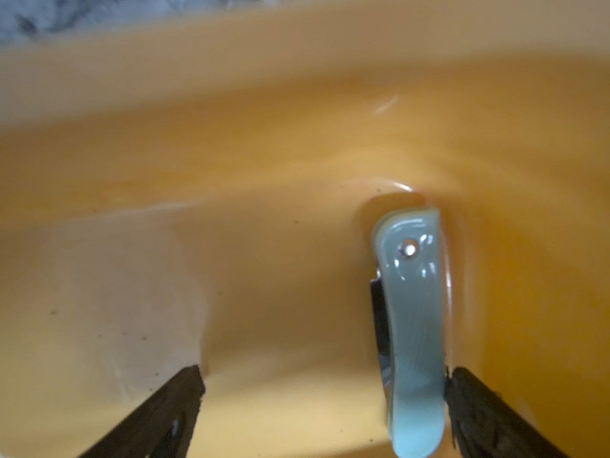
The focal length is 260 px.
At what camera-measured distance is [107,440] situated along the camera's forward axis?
0.210 ft

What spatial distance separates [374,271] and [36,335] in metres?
0.128

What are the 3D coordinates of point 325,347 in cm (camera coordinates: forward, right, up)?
(10.0, 0.8, -4.4)

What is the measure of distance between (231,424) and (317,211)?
93mm

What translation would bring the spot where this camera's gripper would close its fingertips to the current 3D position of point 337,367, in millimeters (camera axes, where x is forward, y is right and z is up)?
(7, 8, 0)

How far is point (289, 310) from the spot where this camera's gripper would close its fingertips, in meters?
0.026

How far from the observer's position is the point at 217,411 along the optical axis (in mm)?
107

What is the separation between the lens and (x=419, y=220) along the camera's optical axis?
84mm

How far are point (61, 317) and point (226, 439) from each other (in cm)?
7.8

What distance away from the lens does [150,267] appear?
3.65 inches

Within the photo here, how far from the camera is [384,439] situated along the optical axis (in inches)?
4.30

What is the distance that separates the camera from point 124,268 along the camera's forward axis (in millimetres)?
93

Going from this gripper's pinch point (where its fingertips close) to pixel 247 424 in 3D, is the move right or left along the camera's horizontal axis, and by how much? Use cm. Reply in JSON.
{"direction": "left", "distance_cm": 2.9}

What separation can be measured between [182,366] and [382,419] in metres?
0.085

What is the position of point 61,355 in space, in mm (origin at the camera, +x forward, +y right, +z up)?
(102, -93, -45)

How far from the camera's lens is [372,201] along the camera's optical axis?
0.284 ft

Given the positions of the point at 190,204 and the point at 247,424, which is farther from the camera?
the point at 247,424

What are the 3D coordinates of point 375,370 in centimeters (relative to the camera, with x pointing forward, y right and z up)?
(10.2, 2.9, -5.3)

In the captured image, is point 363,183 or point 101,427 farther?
point 101,427

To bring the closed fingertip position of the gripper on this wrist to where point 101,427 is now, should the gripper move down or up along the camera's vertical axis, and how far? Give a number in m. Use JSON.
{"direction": "down", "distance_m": 0.026}

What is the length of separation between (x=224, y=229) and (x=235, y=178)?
17mm

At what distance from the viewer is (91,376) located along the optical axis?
10.4cm

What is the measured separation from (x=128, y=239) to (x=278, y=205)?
0.052m

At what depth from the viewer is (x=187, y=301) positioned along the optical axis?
0.096 meters
